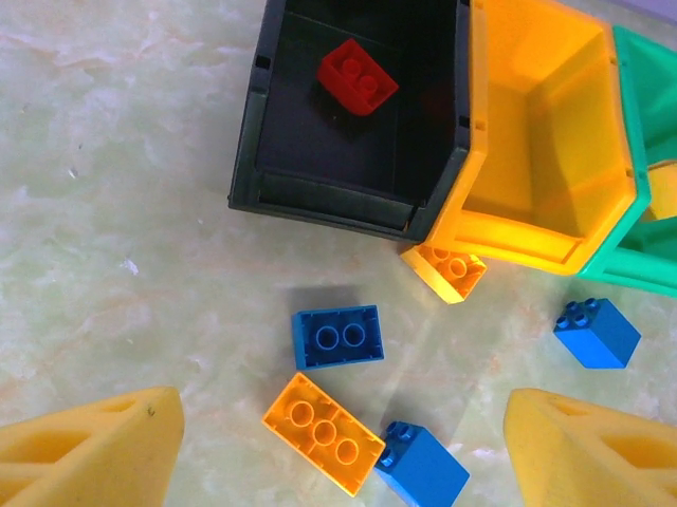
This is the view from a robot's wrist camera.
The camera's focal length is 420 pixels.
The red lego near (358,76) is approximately 4.9 cm in width.
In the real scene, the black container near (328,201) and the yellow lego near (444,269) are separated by 9.2 cm, point to point.
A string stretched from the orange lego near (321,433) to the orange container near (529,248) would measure 17.7 cm.
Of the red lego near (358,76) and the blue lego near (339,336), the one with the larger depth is the red lego.
